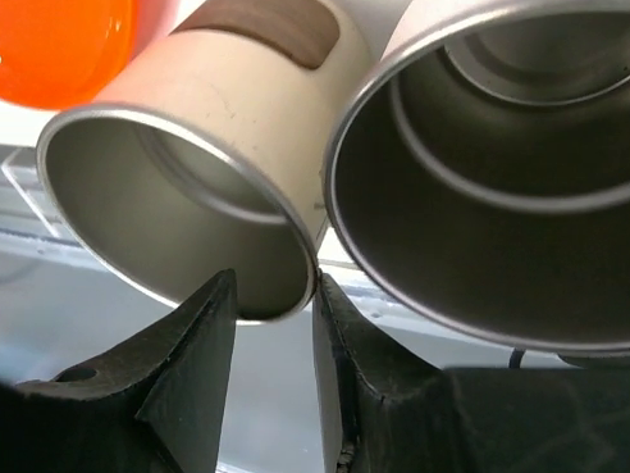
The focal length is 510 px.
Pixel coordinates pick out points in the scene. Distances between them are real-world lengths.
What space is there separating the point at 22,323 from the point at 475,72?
1.686 ft

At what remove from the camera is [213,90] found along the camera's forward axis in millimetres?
106

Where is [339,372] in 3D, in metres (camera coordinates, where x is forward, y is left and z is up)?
(0.081, -0.004, -0.022)

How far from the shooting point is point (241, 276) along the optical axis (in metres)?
0.163

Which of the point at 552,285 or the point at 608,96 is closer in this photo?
the point at 552,285

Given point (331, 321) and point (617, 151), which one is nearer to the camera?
point (331, 321)

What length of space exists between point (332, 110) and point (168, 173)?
6.4cm

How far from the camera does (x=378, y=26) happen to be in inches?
6.10

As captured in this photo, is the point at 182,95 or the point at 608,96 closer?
the point at 182,95

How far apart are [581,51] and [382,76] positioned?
3.84 inches

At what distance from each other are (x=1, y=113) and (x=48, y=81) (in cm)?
7.5

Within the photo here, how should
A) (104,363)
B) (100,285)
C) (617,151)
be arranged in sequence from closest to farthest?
(104,363) < (617,151) < (100,285)

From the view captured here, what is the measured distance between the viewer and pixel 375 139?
111 mm

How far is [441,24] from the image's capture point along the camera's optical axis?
2.72 inches

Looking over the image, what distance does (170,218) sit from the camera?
6.35 inches

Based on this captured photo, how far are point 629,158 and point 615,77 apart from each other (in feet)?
0.103

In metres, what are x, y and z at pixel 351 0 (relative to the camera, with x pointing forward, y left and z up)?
(0.152, -0.011, 0.072)

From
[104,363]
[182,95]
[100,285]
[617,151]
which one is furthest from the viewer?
[100,285]

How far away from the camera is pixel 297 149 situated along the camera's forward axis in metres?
0.111

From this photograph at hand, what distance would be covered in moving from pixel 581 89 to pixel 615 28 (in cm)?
1.8

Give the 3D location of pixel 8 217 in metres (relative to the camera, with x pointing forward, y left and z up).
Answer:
(0.337, 0.213, 0.013)

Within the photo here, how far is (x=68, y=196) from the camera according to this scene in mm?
130

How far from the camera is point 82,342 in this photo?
0.482 meters
